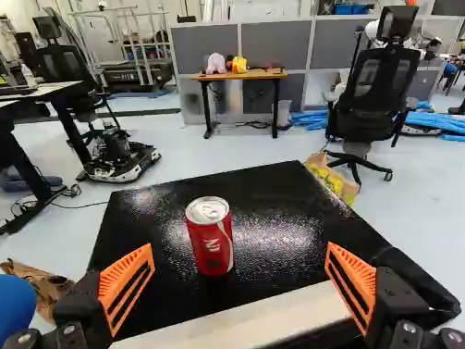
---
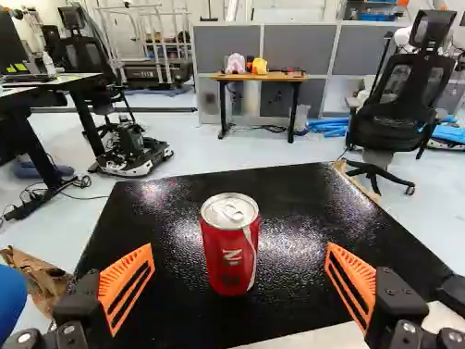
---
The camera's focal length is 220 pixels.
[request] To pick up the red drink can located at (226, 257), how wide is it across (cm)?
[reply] Around 5.3 cm.
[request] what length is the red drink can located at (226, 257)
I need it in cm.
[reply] Around 11.0 cm.
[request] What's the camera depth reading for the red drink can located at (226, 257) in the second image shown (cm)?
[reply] Around 20.3 cm.
